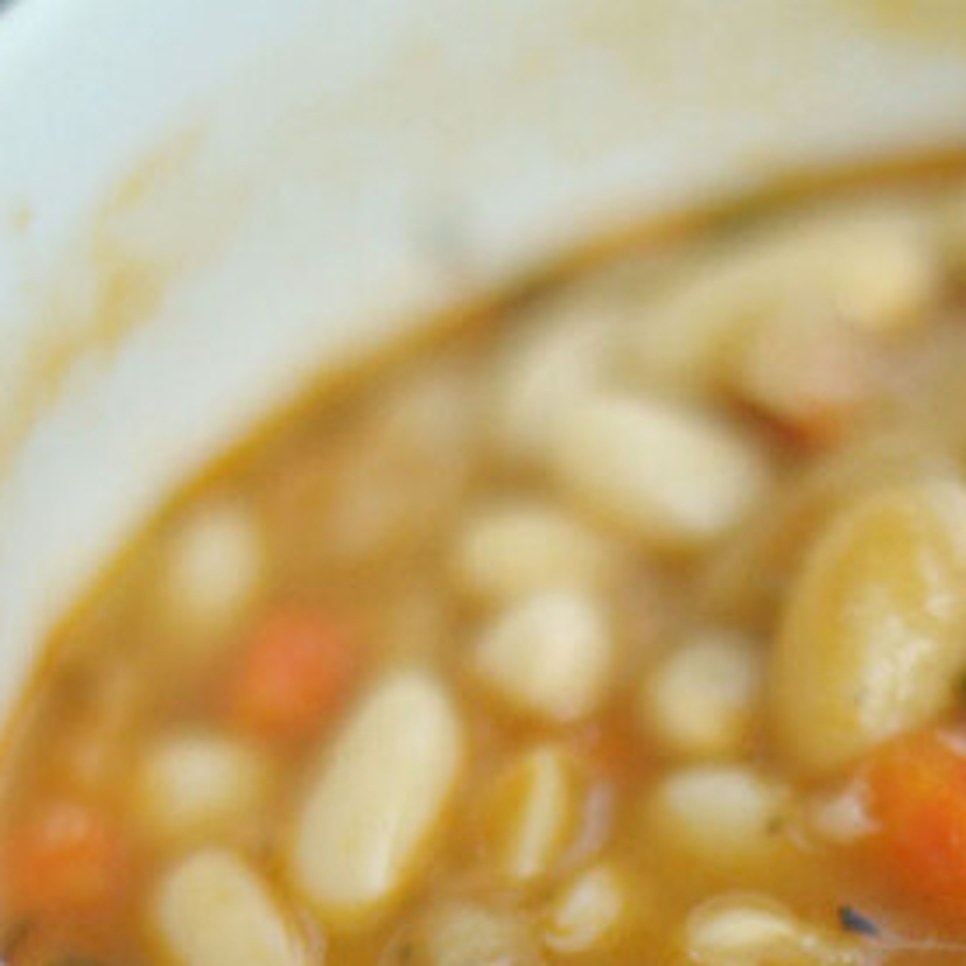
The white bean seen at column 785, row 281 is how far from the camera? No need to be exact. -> The camera is 24 centimeters from the white bean seen at column 785, row 281.
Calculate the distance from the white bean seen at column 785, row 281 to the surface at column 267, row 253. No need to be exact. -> I'd say 3 centimeters.
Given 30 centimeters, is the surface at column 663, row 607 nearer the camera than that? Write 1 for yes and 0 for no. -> 1
